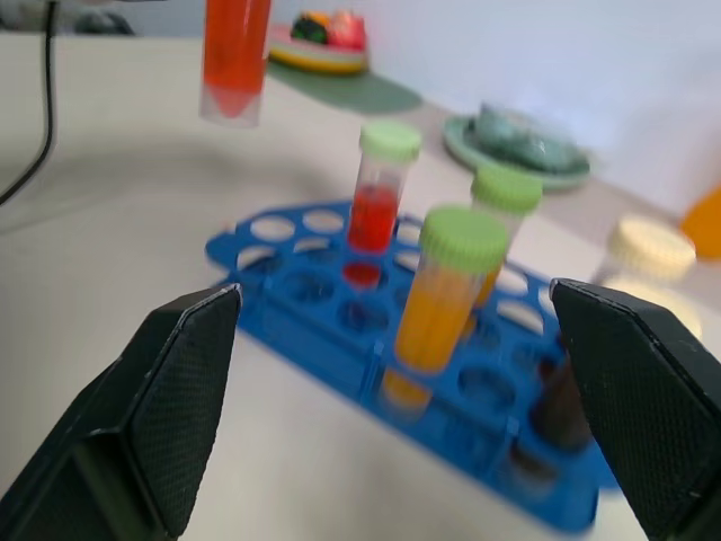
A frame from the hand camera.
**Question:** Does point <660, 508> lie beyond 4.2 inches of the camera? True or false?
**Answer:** false

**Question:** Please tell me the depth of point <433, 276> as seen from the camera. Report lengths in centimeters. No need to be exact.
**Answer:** 18 centimeters

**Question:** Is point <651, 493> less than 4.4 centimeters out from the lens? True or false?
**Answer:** false

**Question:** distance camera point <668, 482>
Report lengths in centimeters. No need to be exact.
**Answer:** 6 centimeters

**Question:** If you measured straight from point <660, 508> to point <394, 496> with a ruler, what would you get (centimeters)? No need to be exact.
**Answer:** 16 centimeters

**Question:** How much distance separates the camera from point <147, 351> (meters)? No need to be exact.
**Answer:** 0.07 meters

